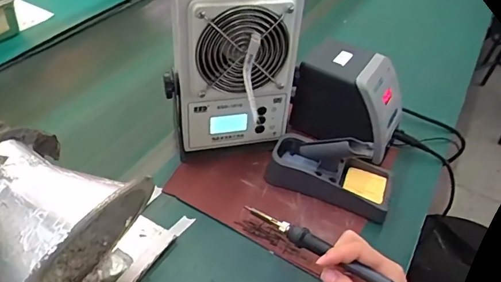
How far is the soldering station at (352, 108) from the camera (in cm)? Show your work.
Edges: (299, 75), (400, 118)
Actual size ≈ 16.4 cm
Size in pixels = √((400 - 299)² + (118 - 75)²) = 110 px
Focal length ≈ 430 px
Depth = focal length × actual size / size in pixels = 430 × 16.4 / 110 = 64.1 cm
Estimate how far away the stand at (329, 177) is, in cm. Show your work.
Edges: (272, 151), (390, 195)
Actual size ≈ 17.1 cm
Size in pixels = √((390 - 272)² + (195 - 151)²) = 126 px
Depth = focal length × actual size / size in pixels = 430 × 17.1 / 126 = 58.4 cm
